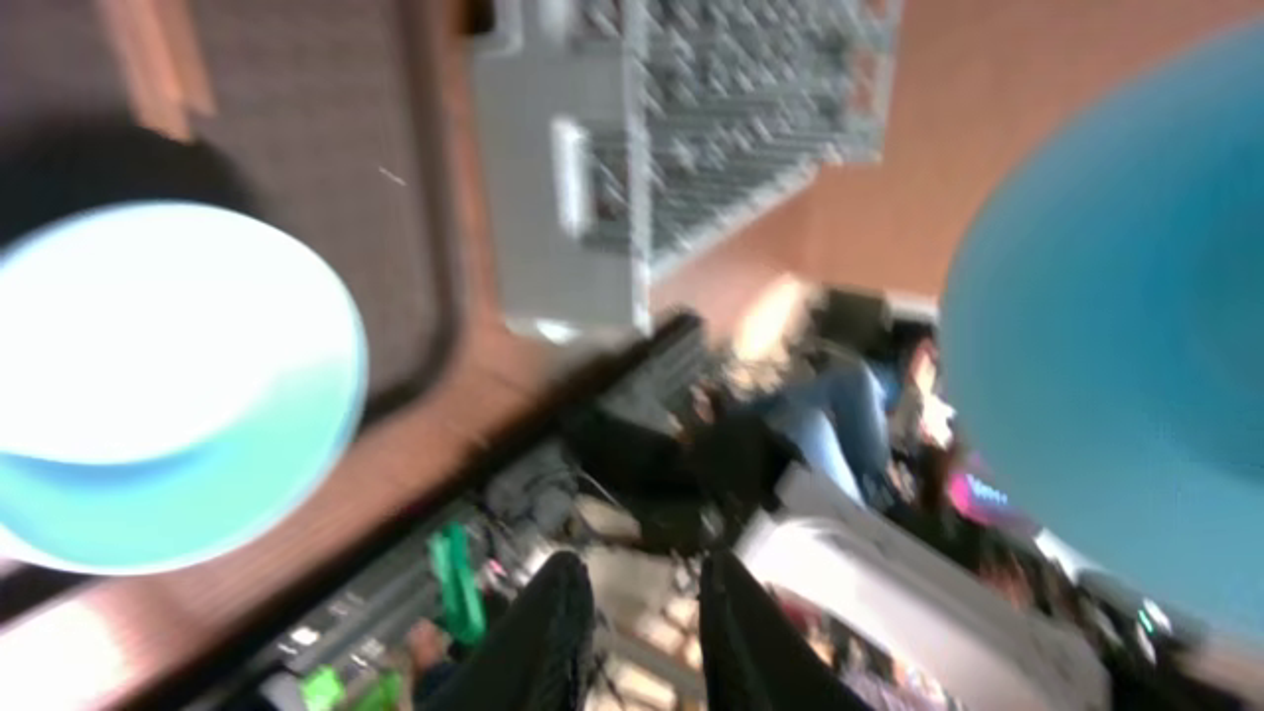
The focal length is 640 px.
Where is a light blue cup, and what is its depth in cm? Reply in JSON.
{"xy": [218, 299], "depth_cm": 24.2}
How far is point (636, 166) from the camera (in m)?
0.305
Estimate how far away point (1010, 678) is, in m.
0.324
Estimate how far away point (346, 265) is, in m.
0.293
